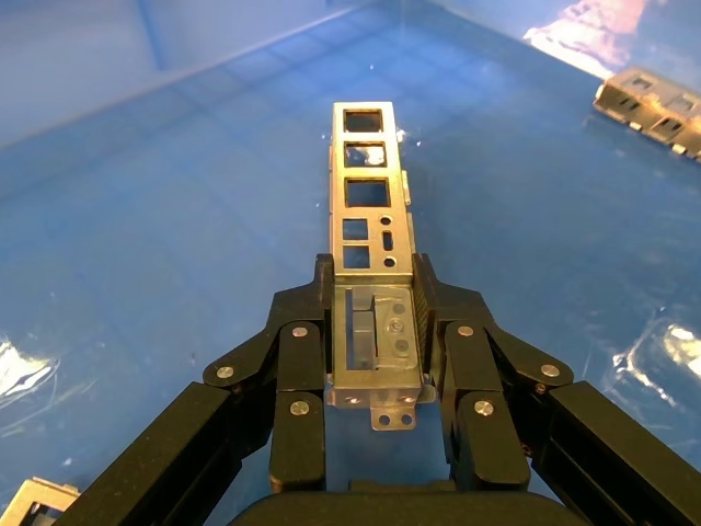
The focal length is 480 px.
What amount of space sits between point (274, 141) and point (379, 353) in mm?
133

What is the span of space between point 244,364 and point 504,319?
11.0cm

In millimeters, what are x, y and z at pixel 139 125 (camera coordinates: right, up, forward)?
(-107, 70, 241)

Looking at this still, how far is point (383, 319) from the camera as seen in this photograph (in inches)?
6.20

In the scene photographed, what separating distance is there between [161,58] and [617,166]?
0.807 feet

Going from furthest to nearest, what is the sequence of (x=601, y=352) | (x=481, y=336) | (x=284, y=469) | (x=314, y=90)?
(x=314, y=90), (x=601, y=352), (x=481, y=336), (x=284, y=469)

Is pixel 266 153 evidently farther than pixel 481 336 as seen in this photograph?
Yes

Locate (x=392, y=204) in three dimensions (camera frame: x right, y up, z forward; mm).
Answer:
(16, 23, 186)

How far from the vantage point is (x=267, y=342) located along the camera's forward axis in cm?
11.9

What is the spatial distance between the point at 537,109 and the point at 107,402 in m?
0.247

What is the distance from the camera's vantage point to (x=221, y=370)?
0.108 meters

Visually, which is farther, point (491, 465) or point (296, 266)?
point (296, 266)

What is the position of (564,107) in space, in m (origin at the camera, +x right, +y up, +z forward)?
(0.117, 0.085, 0.261)

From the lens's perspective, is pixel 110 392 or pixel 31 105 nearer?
pixel 110 392

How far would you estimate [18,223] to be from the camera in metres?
0.202

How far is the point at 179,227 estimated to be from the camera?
20.3 centimetres

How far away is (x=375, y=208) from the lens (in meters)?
0.184

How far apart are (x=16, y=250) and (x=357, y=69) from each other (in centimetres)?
19.6

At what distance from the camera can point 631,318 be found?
0.606ft

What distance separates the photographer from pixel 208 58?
27.3cm

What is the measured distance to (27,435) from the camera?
0.498 feet

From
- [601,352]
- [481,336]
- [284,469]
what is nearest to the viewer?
[284,469]

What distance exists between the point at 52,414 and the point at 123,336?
0.033 metres
